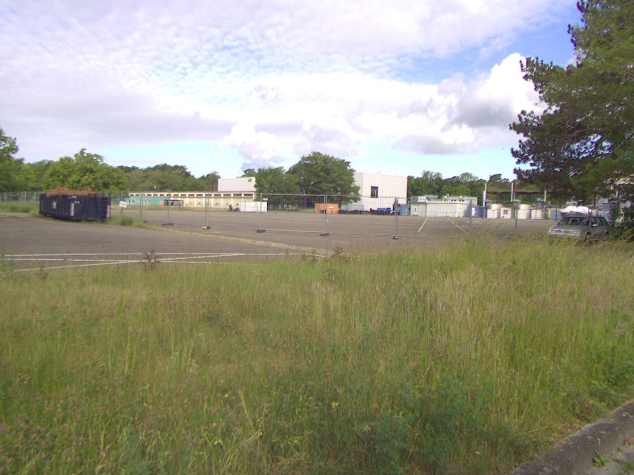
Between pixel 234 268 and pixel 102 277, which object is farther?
pixel 234 268

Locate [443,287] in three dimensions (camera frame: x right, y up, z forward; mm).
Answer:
(1345, -513, 5657)

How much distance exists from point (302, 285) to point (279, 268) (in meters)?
0.39

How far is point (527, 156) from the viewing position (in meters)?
31.4

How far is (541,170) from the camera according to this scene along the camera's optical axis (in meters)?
29.1

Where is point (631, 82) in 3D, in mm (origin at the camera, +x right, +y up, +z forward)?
(14013, 6694, 23858)

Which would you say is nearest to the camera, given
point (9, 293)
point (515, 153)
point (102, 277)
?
point (9, 293)

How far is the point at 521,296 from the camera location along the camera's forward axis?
611 centimetres

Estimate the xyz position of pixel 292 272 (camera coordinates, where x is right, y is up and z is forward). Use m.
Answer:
(-0.38, -0.51, 7.82)

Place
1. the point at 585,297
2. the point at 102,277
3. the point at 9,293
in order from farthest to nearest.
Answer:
the point at 102,277
the point at 585,297
the point at 9,293

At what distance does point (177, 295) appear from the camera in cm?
599

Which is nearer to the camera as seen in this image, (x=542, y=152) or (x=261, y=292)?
(x=261, y=292)

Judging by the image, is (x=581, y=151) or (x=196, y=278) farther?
(x=581, y=151)

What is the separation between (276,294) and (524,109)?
2692 cm

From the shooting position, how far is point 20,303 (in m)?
5.14

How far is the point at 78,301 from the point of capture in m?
5.43

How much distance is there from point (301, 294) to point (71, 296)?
9.00 ft

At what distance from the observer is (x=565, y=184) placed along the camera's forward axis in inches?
1182

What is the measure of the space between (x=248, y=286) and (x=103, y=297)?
166 centimetres

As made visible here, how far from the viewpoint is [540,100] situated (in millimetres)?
25223

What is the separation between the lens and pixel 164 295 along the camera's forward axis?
5.77 metres

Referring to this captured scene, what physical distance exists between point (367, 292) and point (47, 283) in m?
4.15

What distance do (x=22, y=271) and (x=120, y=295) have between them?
254 centimetres
